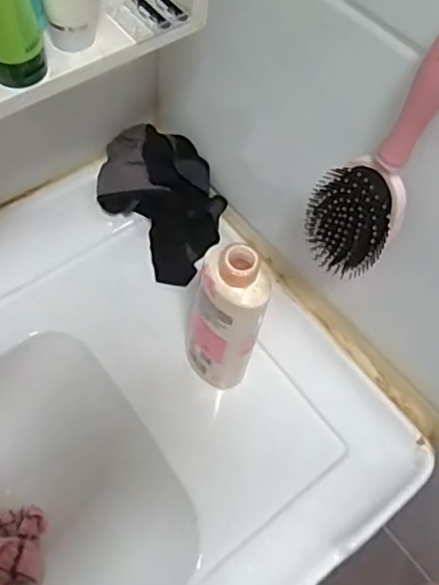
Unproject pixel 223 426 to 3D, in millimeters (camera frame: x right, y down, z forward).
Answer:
(3, 135, 626)

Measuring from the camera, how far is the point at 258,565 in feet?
1.786

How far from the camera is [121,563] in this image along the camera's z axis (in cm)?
58.0

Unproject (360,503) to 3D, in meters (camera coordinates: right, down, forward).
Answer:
(0.125, 0.188, 0.570)

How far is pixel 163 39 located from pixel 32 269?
330 mm

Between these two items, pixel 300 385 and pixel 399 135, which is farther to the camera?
pixel 300 385

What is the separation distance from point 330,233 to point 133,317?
287 mm

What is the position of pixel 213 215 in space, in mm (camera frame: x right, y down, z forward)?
(-7, -86, 658)

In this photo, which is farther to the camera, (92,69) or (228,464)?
(228,464)

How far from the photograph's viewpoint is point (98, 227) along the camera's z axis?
2.215 feet

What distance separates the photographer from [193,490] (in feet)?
1.938

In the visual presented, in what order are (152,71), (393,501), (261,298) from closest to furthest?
(261,298) < (393,501) < (152,71)

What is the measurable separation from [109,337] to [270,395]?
0.186 meters

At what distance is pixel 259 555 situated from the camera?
55.0 centimetres

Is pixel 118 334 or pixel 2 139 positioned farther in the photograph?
pixel 118 334

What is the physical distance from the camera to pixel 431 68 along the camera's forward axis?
1.132 feet

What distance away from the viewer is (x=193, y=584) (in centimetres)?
54.1

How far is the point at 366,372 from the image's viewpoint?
0.627 m

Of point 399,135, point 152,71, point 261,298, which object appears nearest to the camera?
point 399,135

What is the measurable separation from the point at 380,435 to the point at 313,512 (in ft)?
0.320

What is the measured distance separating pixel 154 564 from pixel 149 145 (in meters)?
0.417

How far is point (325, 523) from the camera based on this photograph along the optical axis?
0.562 metres

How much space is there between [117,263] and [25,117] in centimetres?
19.2
